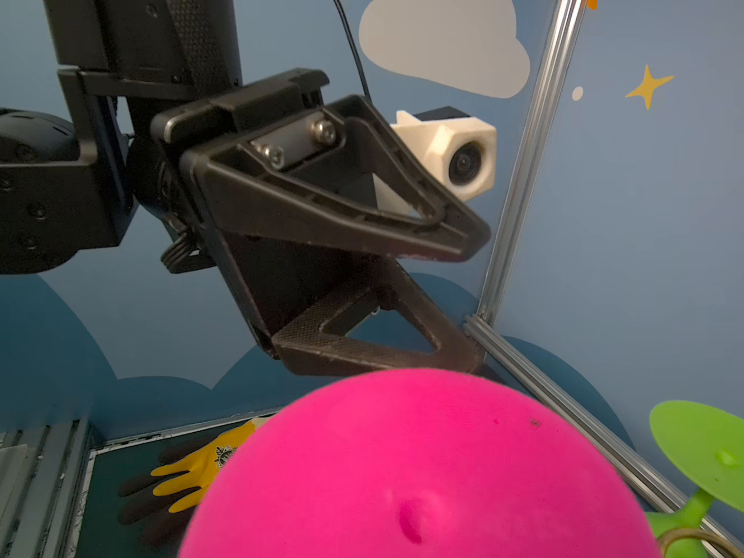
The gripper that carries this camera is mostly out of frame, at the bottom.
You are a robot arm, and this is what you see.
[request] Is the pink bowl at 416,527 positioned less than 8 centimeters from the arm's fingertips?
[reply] Yes
